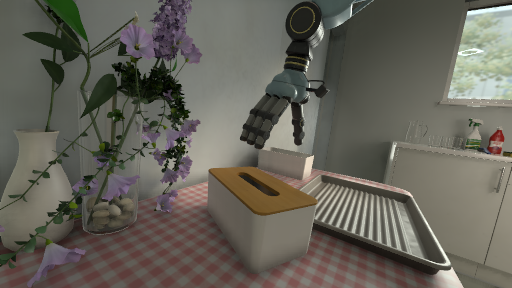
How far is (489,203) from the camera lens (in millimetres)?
1294

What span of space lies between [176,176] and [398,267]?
0.45m

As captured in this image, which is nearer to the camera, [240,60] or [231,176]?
[231,176]

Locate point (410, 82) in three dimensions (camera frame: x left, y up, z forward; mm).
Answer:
(-1564, 623, 1932)

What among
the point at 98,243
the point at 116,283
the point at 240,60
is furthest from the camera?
the point at 240,60

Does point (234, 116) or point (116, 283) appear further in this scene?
point (234, 116)

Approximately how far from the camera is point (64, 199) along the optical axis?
289mm

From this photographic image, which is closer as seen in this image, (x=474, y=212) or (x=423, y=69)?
(x=474, y=212)

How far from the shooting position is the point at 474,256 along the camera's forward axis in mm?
1344

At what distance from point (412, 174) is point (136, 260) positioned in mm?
1868

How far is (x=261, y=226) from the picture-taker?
0.26 metres

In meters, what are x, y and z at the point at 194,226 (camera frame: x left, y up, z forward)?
(0.121, -0.163, 0.377)

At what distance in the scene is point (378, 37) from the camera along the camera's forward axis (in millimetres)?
2055

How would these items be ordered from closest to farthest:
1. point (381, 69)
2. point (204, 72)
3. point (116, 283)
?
point (116, 283), point (204, 72), point (381, 69)

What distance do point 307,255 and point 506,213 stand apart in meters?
1.83

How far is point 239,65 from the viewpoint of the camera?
0.71m

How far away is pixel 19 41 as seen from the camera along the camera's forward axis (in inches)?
11.23

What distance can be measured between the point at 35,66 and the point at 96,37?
0.11m

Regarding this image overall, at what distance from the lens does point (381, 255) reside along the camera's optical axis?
1.135 ft

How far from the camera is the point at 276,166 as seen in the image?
0.82 meters

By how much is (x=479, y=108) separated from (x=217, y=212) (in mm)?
2477

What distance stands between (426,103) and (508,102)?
22.08 inches

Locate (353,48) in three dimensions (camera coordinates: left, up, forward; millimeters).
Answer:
(-1117, 1094, 2185)
